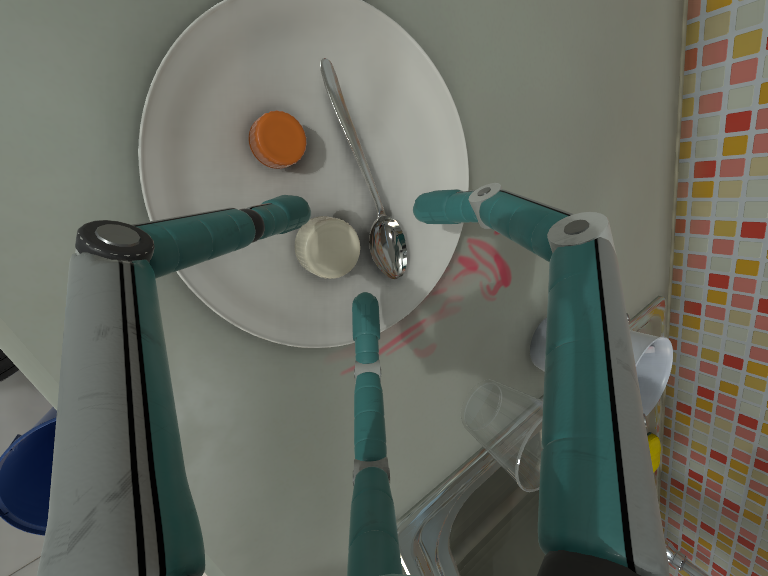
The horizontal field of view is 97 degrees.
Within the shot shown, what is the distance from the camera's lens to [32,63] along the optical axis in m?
0.144

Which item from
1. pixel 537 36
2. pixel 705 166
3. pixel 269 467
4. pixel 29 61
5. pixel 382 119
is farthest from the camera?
pixel 705 166

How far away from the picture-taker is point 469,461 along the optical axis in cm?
35.3

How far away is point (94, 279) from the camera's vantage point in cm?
6.8

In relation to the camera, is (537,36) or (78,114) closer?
(78,114)

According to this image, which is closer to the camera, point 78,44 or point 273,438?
point 78,44

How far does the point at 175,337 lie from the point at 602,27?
43.4 centimetres

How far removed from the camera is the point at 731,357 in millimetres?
484

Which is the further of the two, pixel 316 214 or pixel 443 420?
pixel 443 420

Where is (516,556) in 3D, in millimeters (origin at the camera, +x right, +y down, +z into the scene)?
(264, 535, 679)

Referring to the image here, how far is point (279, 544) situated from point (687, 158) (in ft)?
1.991

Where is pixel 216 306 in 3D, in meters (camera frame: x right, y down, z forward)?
(-0.090, 0.010, 0.182)

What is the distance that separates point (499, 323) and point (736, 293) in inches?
14.52

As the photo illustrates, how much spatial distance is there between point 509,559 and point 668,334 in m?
0.526

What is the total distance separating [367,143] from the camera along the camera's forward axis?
0.718 ft

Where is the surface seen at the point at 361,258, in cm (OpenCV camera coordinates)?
(-1.5, -2.0, 23.5)

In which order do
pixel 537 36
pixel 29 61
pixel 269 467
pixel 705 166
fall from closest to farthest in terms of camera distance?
1. pixel 29 61
2. pixel 269 467
3. pixel 537 36
4. pixel 705 166

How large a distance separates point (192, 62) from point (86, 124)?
0.184 ft

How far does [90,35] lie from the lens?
0.494ft

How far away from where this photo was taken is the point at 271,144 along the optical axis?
17.5 cm

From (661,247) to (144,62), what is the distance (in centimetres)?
58.6

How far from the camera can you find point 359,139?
0.216 m

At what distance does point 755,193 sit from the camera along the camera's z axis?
39.1 centimetres
